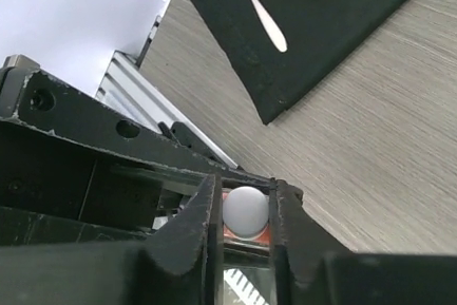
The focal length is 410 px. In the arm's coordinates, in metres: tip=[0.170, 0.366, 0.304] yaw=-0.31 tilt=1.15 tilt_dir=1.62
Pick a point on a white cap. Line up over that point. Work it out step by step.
White cap: at (246, 203)
Going straight down, the gripper lands at: (449, 198)
Offset right in the image ≈ 0.013 m, after correcting for the viewing angle (in raw pixels, the point is left of the landing spot)
Offset up in the image ≈ -0.004 m
Image right, in the arm's axes = (cos(yaw), sin(yaw)) = (cos(-0.31), sin(-0.31)) = (0.952, -0.305)
Image up, in the arm's axes = (-sin(yaw), cos(yaw)) = (0.305, 0.952)
Move = offset right × image right + offset up × image up = 0.013 × (0.952, -0.305) + (-0.004) × (0.305, 0.952) = (0.011, -0.008) m
Goal = tip + move = (0.170, 0.366) + (0.011, -0.008) = (0.181, 0.358) m
Length of the move = √(0.011² + (-0.008)²) = 0.014 m
Lined up already (within 0.02 m)? 0.014 < 0.02, so yes
